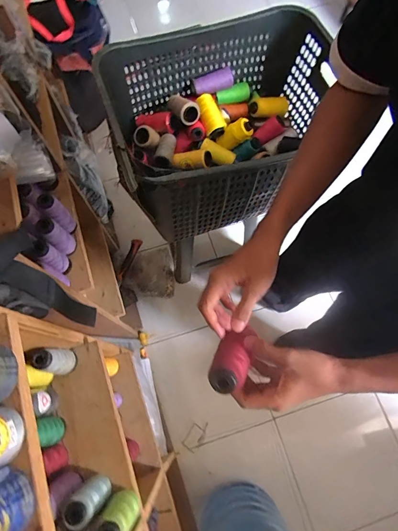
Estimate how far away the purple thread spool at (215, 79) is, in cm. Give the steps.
Opposite edges: (191, 91), (233, 75)
True size ~ 12.1 cm
Size in the image = sqrt((233 - 191)**2 + (91 - 75)**2) = 45 px
Focal length ~ 320 px
Distance = focal length * true size / size in the image = 320 * 12.1 / 45 = 86.0 cm
